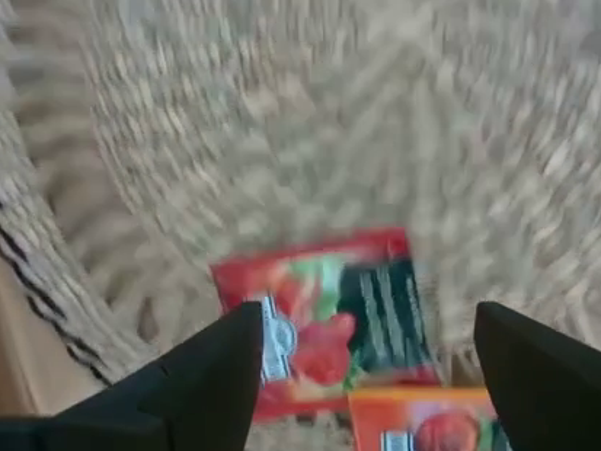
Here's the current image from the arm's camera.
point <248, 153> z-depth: 190 mm.
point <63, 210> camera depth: 204 mm.
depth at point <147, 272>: 197 mm.
